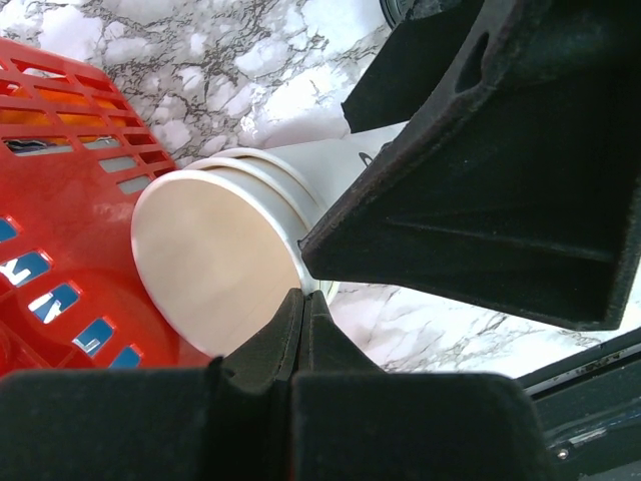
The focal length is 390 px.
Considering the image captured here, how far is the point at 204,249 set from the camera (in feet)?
0.62

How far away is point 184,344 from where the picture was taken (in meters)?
0.18

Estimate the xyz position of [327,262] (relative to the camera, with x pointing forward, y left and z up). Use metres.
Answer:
(0.114, -0.001, -0.005)

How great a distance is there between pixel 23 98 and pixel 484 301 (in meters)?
0.22

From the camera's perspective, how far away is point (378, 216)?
0.10 meters

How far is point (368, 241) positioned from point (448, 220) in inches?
0.87

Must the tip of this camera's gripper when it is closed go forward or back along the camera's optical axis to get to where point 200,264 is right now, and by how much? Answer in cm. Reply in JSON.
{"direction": "forward", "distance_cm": 4.0}

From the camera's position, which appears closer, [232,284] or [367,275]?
[367,275]

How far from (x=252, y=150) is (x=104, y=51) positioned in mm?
216

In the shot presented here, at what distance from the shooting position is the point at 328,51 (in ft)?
0.93

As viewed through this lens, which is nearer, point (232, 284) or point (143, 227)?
point (143, 227)

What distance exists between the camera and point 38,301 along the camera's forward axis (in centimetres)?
13.2

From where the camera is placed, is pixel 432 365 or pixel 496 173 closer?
pixel 496 173

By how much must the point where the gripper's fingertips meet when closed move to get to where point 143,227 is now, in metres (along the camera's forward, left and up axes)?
(0.014, 0.069, 0.026)

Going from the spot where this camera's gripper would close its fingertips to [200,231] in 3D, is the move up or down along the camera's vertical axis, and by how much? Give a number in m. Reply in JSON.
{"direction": "up", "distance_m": 0.025}

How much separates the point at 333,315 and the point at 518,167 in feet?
0.99

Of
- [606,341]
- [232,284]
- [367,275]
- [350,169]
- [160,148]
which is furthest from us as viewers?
[606,341]

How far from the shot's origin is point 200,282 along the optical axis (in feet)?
0.62

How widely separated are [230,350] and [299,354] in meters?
0.11

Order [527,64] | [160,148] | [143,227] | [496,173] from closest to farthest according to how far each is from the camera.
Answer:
1. [527,64]
2. [496,173]
3. [143,227]
4. [160,148]

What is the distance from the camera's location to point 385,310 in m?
0.36

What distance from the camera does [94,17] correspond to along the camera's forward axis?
0.928 feet

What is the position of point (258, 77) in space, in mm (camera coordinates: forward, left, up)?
(293, 48, 126)

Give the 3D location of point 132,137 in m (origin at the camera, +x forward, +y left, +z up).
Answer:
(0.270, 0.132, 0.075)

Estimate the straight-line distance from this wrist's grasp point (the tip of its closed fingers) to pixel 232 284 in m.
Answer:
0.06

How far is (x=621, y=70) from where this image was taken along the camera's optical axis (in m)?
0.06

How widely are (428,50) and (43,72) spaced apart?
22.0cm
